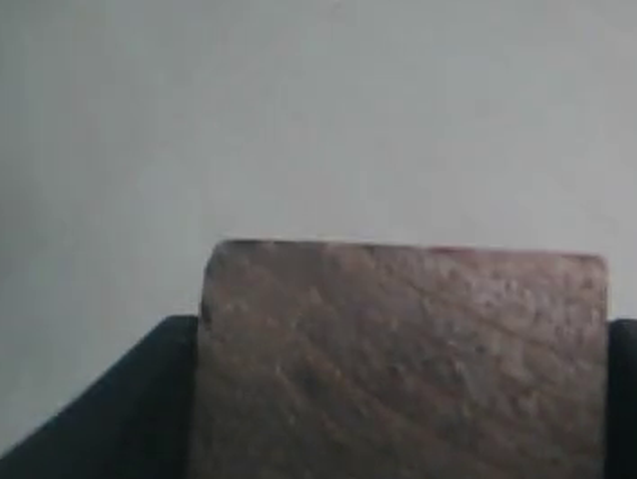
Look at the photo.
Compute the depth of the surface at [596, 177] in camera coordinates.
[1] 53.5 cm
[2] 89.2 cm
[1]
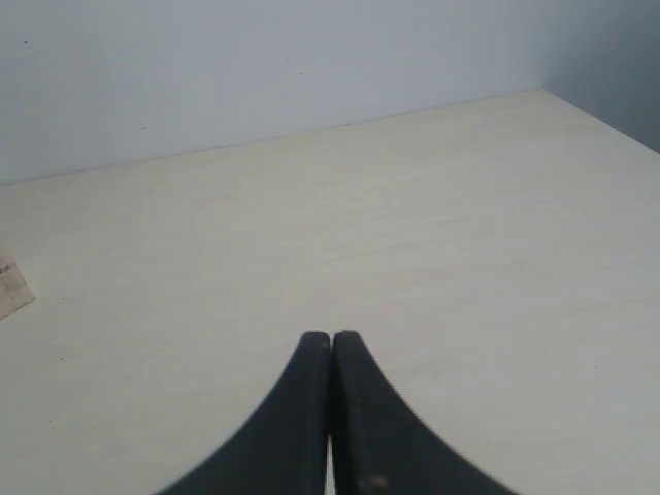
Compute the depth of the surface at [488, 300] in camera coordinates.
[1] 38.2 cm
[2] 18.5 cm
[1]
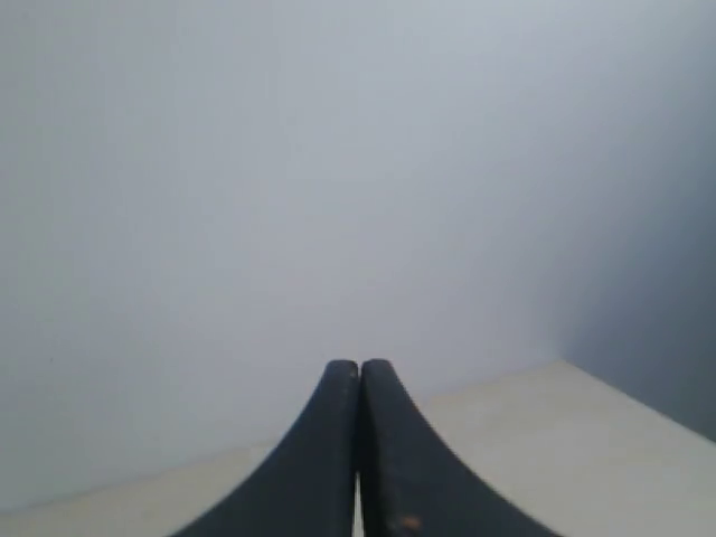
Compute the depth of the surface at [161, 31] in camera coordinates.
[1] 109.3 cm
[2] 55.6 cm
[3] 28.3 cm
[2]
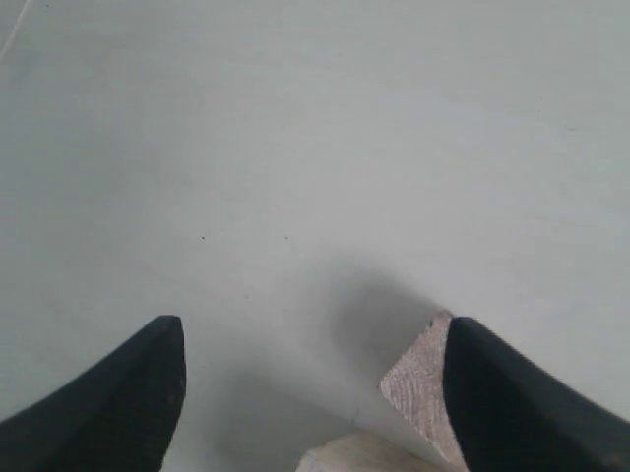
Compute the depth of the surface at [487, 104] in camera coordinates.
[1] 12.3 cm
[2] 43.8 cm
[3] 28.7 cm
[4] 18.8 cm
[3]
